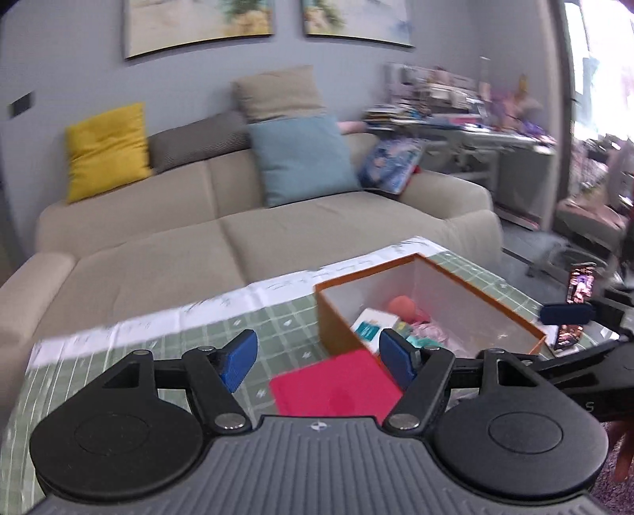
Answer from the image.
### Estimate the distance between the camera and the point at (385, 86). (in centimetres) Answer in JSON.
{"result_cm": 154}

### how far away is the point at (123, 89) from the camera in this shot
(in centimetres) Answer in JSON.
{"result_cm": 101}

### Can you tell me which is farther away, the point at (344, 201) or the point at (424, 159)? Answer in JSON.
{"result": "point at (424, 159)"}

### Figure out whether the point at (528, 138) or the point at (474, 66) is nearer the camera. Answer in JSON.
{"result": "point at (528, 138)"}

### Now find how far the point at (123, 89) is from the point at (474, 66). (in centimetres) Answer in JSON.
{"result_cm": 236}

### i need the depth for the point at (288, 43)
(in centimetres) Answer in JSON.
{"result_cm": 124}

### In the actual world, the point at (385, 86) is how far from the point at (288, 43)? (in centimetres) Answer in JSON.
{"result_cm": 65}

